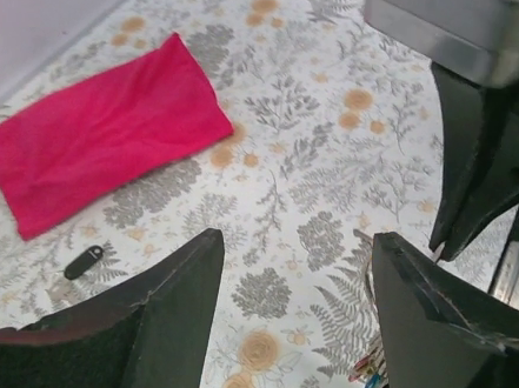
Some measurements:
Input: What's the biggest dimension of the magenta cloth? A rough figure will do.
Output: About 0.30 metres
Input: From the camera, how far is the magenta cloth? A rough figure will do.
Output: About 0.62 metres
